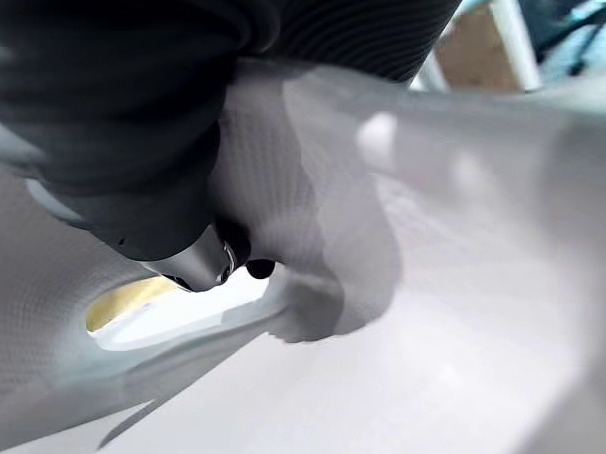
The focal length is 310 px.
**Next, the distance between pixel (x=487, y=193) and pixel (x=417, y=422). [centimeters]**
5.8 cm.

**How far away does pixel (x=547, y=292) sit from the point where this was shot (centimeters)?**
7.0 cm.

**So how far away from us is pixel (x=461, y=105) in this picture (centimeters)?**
6.7 cm.

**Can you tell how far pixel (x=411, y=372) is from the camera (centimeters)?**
8.7 cm.

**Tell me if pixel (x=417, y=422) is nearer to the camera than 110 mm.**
Yes.

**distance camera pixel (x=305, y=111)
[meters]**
0.067 m.

